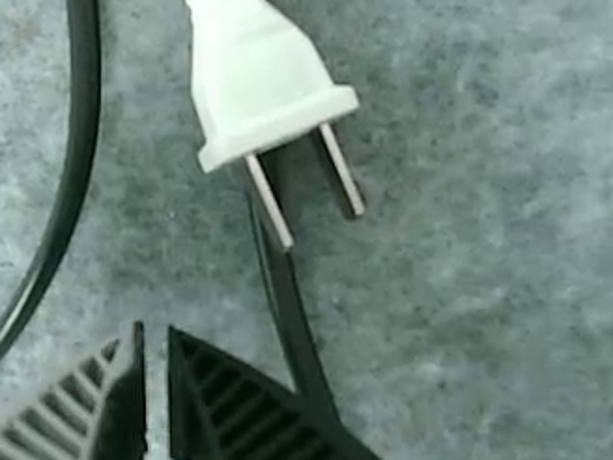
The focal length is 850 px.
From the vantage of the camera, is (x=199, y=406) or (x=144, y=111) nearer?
(x=199, y=406)

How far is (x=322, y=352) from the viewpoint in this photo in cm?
12.1

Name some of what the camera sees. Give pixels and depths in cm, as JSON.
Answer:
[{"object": "loose white two-prong plug", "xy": [262, 77], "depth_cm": 10.5}]

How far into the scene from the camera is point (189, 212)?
0.393 ft

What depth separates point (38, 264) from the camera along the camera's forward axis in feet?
0.393

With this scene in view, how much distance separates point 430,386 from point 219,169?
0.042 meters

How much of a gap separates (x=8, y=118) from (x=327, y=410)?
0.202 ft

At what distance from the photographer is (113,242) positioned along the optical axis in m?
0.120

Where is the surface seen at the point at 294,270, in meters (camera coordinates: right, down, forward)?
(-0.002, 0.006, 0.120)

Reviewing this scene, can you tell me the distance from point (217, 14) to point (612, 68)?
0.053 m

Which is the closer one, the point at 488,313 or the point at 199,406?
the point at 199,406

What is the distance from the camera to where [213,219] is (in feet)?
0.393

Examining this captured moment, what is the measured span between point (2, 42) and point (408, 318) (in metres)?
0.070

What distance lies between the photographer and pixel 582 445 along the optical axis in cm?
12.2

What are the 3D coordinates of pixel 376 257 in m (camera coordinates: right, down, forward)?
(0.010, 0.004, 0.120)

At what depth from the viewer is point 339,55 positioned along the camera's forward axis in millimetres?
118

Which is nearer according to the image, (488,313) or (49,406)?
(49,406)

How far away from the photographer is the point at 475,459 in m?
0.122
